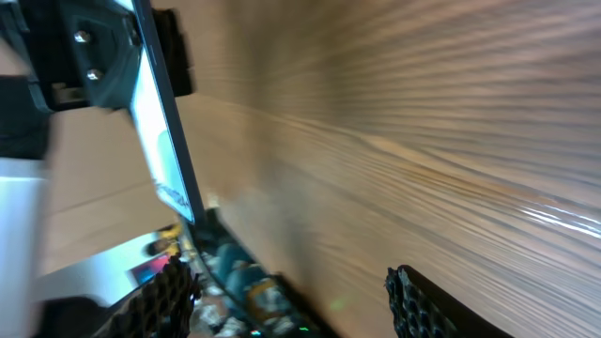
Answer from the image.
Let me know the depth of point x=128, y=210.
38.6 inches
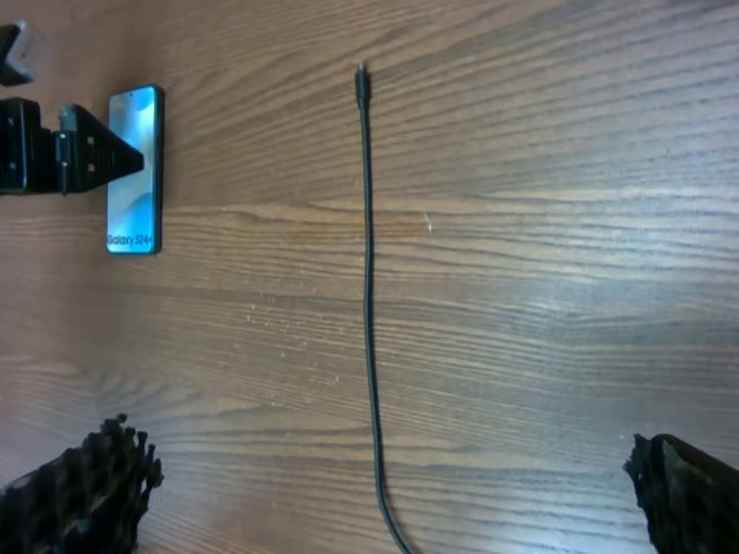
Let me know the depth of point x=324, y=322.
15.1 inches
